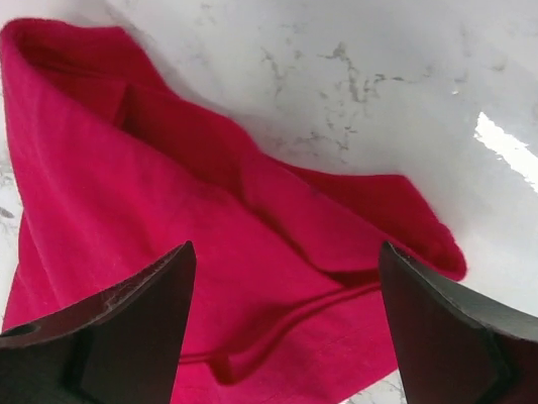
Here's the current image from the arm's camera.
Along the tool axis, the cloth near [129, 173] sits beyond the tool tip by 3.3 cm.
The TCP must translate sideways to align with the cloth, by 6.4 cm to the left.
